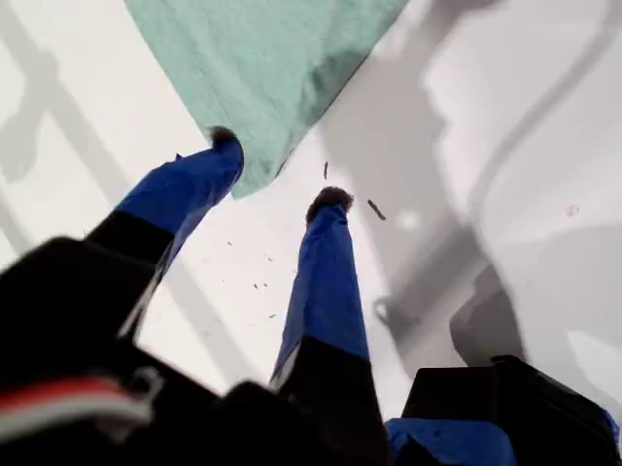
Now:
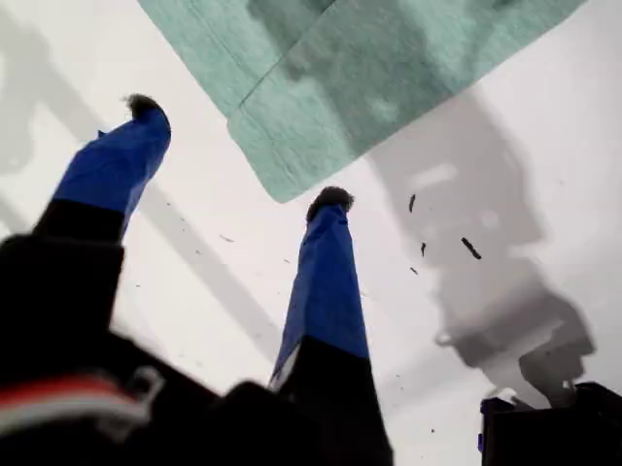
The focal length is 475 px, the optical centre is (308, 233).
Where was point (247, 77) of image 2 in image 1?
[202, 76]
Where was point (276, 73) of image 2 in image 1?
[223, 70]
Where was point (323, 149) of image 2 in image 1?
[257, 130]
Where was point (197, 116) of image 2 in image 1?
[164, 112]
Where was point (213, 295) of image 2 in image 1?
[169, 292]
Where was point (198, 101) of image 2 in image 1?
[166, 99]
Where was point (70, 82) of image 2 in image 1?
[72, 92]
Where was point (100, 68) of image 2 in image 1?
[95, 78]
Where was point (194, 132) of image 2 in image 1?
[161, 127]
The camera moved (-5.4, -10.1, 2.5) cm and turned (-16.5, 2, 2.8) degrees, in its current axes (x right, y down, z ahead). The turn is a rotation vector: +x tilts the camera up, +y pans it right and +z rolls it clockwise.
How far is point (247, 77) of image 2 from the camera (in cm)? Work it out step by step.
Match in image 1: (202, 76)
Lens distortion: small
Without the rotation = (202, 76) rotated by (16.5, -2, -2.8) degrees = (154, -92)
Parallax in y = -92 − 77 = -169 px
Pixels from centre = -92 − 233 = -325 px
Depth = (focal length × move down − pixels from centre × move ahead) / parallax = (475 × (-10.1) − (-325) × 2.5) / (-169) = (-4797.5 − (-812.5)) / (-169) = -3985 / (-169) = 23.6 cm
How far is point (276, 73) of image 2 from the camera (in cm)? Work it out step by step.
Match in image 1: (223, 70)
Lens distortion: small
Without the rotation = (223, 70) rotated by (16.5, -2, -2.8) degrees = (178, -101)
Parallax in y = -101 − 73 = -174 px
Pixels from centre = -101 − 233 = -334 px
Depth = (focal length × move down − pixels from centre × move ahead) / parallax = (475 × (-10.1) − (-334) × 2.5) / (-174) = (-4797.5 − (-835)) / (-174) = -3962.5 / (-174) = 22.8 cm
